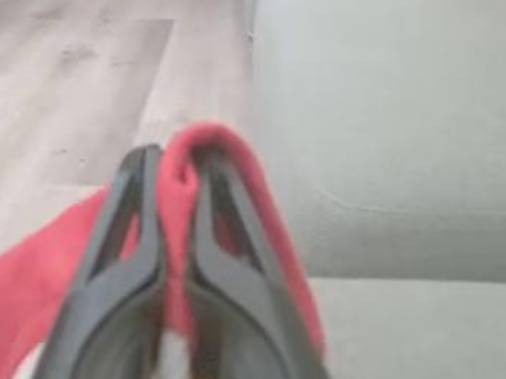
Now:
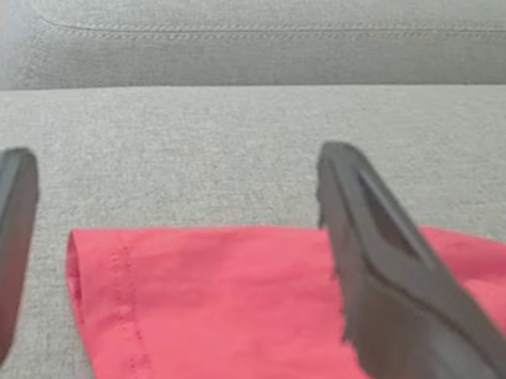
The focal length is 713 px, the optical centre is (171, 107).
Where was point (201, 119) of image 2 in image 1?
out of view
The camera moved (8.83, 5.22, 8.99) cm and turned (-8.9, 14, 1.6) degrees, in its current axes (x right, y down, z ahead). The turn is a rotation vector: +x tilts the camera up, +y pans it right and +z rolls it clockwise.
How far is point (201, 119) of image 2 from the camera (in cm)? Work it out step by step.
Same point in image 1: out of view, so can't triangulate
Depth ≈ 38.2 cm
